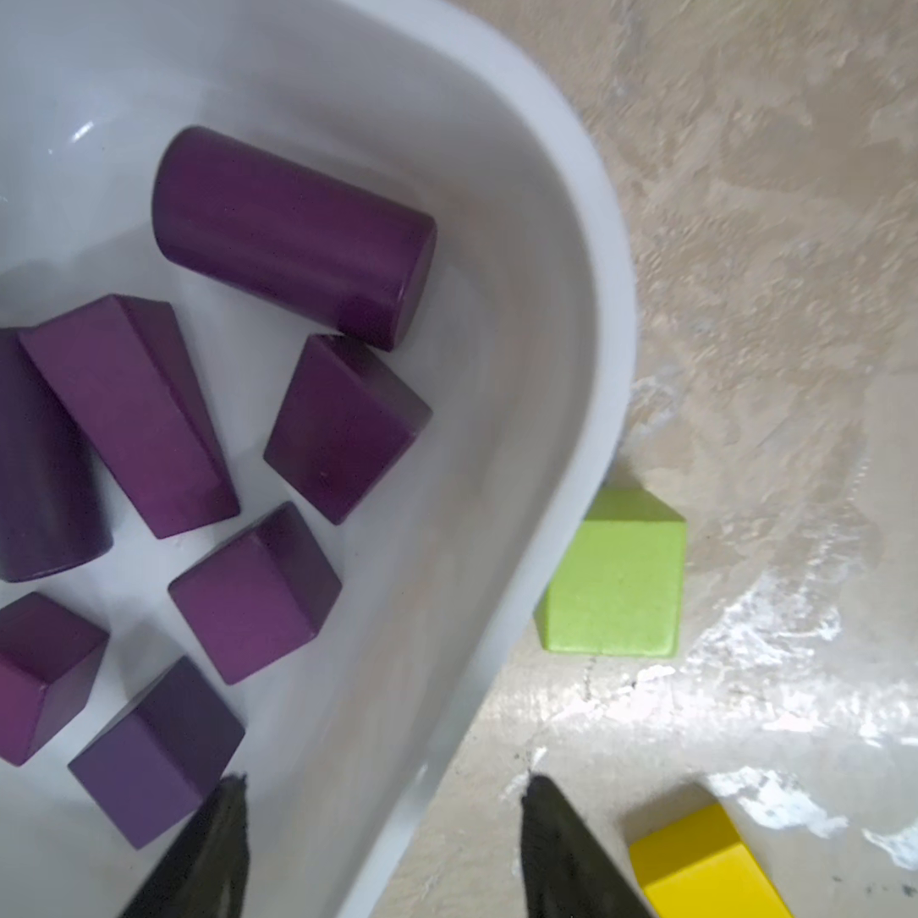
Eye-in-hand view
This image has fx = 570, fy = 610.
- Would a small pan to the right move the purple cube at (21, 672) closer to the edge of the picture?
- Yes
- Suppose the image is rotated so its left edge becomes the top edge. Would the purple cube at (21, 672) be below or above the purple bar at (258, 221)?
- Above
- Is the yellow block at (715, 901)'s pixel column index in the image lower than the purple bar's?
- No
